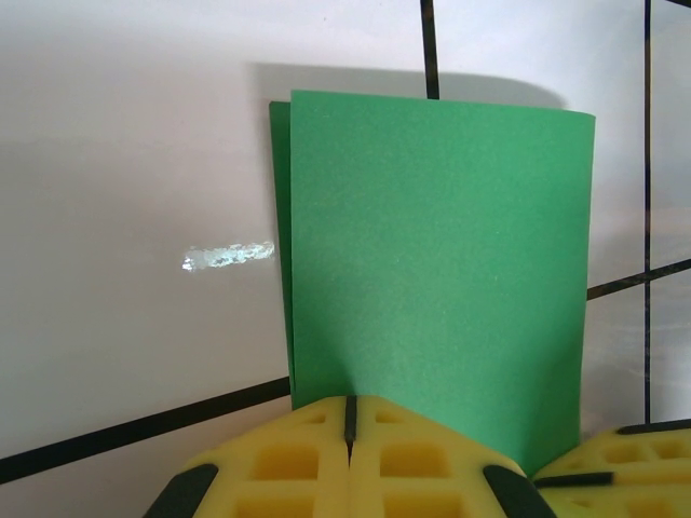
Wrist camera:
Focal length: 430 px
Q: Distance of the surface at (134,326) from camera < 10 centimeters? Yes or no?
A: yes
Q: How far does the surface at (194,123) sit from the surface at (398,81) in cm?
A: approximately 5 centimeters
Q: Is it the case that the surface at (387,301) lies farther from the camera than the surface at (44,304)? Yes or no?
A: yes
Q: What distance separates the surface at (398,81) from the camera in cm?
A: approximately 10 centimeters
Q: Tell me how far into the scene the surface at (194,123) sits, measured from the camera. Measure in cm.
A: approximately 8 centimeters
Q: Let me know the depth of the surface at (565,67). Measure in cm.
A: approximately 13 centimeters
